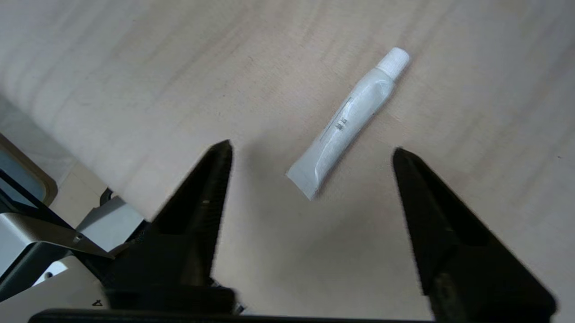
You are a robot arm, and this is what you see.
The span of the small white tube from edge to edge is 13 mm.
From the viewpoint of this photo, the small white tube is 121 mm away.
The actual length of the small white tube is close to 73 mm.
